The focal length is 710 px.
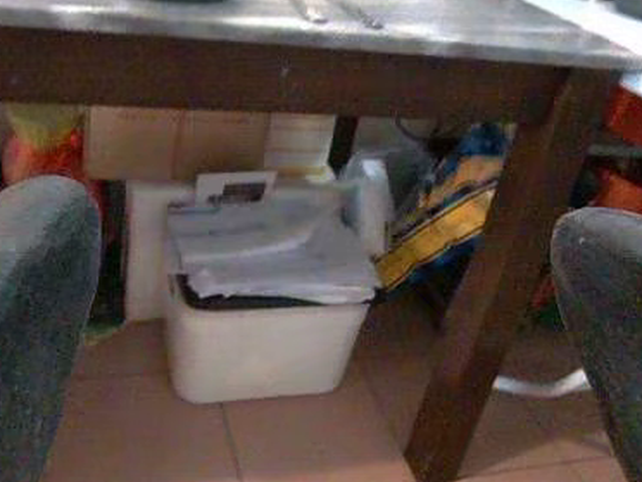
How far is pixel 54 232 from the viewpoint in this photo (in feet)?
0.272

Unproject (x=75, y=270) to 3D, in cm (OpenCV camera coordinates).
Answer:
(-3.2, 0.4, 9.0)

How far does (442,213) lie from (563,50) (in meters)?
0.470

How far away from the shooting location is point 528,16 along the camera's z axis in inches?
33.68

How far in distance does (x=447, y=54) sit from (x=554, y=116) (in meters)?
0.183

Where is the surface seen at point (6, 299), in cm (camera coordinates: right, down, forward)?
(-3.2, 0.6, 7.0)

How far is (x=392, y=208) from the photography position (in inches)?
50.20

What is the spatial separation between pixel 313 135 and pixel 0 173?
1.859 feet

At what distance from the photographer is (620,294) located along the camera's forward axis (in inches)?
3.51

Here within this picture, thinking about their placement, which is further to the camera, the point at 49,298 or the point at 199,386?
the point at 199,386

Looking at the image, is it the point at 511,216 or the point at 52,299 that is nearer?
the point at 52,299

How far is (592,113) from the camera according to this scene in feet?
2.657

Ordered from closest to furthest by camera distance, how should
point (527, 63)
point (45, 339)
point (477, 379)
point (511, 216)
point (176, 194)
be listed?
point (45, 339), point (527, 63), point (511, 216), point (477, 379), point (176, 194)

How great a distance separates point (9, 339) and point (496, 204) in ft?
2.874

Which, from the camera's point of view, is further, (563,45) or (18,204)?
(563,45)

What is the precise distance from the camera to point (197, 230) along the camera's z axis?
1125 mm

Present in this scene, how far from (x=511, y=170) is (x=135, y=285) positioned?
2.399 ft

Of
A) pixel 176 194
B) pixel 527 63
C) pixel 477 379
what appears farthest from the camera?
pixel 176 194

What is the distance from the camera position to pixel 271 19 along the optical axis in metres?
0.635

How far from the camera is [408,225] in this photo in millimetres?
1234

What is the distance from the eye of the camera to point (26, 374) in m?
0.075

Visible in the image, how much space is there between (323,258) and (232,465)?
35.3 centimetres

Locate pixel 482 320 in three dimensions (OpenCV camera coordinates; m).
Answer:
(0.211, 0.103, 0.952)
